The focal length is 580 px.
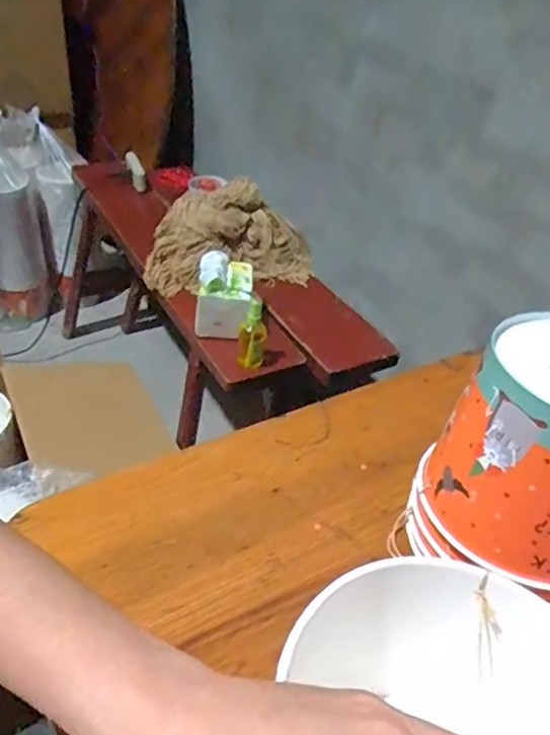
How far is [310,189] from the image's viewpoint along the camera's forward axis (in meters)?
1.377

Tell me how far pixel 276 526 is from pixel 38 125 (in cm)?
150.0

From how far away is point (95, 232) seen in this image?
1.615m

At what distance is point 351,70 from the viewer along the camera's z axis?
124.5 cm

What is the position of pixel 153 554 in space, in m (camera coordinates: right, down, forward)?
(-0.094, 0.145, 0.444)

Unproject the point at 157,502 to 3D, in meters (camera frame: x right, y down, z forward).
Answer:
(-0.099, 0.114, 0.483)

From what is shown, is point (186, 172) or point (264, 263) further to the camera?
point (186, 172)

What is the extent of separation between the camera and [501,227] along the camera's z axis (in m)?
1.025

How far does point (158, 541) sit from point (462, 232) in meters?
0.878

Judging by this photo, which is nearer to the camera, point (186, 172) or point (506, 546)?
point (506, 546)

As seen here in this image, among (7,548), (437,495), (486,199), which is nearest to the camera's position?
(7,548)

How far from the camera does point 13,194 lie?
1.599 m

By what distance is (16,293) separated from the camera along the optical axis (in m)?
1.678

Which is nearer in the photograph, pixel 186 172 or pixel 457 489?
pixel 457 489

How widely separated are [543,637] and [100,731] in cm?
21.9

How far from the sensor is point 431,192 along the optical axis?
112.0 cm

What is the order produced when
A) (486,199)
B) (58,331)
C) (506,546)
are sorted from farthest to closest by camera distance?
(58,331) > (486,199) > (506,546)

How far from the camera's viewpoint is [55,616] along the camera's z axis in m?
0.229

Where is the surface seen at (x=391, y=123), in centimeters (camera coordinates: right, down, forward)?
(23.2, -48.6, 116.4)

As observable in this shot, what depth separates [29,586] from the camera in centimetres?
24.2

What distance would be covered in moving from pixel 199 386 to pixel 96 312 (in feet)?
2.852

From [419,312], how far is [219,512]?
865 millimetres

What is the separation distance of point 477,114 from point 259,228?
45.1cm
